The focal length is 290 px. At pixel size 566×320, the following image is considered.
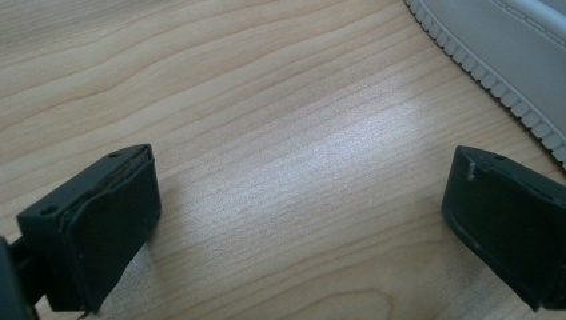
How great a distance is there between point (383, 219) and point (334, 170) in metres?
0.023

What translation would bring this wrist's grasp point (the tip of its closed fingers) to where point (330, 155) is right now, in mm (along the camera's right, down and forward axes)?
(7, -8, -8)

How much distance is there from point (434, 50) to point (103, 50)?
0.142m

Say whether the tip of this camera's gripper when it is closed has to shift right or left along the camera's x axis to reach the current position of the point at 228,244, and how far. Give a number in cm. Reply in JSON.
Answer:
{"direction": "left", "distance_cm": 2.7}

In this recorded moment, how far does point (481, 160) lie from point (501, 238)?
0.063ft

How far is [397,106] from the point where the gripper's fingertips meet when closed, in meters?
0.044

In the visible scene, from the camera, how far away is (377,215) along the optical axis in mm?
96

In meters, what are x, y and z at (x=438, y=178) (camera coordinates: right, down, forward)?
(0.056, 0.007, 0.102)

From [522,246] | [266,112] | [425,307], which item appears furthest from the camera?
[266,112]

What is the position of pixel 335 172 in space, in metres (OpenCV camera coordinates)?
(0.019, 0.005, 0.102)

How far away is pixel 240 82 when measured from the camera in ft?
0.379

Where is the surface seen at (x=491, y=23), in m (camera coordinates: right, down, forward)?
(0.076, -0.049, 0.104)

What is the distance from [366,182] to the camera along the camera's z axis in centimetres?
10.0

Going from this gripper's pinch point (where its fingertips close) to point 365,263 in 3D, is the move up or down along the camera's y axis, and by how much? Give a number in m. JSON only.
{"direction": "down", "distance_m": 0.026}

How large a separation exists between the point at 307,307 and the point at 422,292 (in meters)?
0.035

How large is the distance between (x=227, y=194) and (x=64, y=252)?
0.049 m

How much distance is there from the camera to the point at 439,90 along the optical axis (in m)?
0.117

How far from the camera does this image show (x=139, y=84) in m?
0.113

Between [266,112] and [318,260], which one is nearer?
[318,260]

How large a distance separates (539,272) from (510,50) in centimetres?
8.0

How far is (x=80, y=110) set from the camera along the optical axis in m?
0.108

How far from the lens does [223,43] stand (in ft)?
0.404

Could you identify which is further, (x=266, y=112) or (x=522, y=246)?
(x=266, y=112)

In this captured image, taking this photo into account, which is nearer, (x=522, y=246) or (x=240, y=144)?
(x=522, y=246)

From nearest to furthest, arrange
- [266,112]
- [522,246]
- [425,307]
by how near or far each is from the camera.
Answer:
1. [522,246]
2. [425,307]
3. [266,112]

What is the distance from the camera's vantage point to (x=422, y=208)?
3.83 inches

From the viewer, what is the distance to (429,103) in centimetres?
11.5
